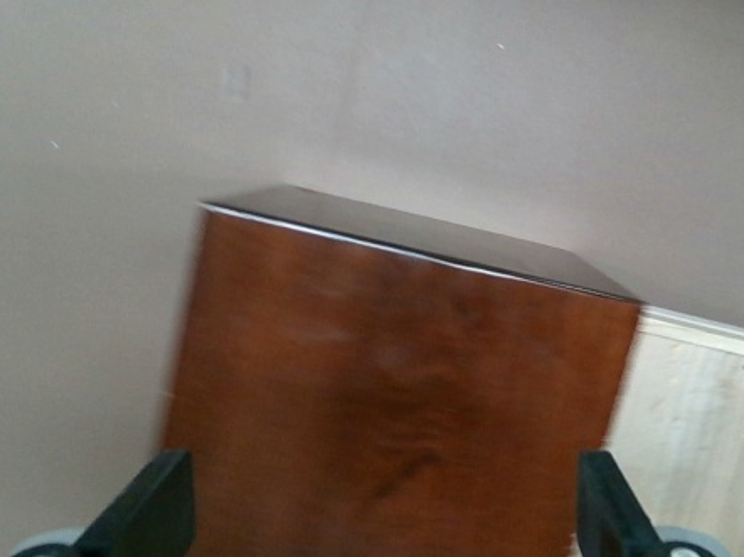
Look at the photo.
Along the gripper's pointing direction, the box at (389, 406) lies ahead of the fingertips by 0.207 m.
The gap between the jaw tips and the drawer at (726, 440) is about 0.403 m.
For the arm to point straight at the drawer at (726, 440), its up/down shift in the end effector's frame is 0.122 m down.
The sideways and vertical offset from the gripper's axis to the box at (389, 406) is 0.012 m left and 0.059 m down.
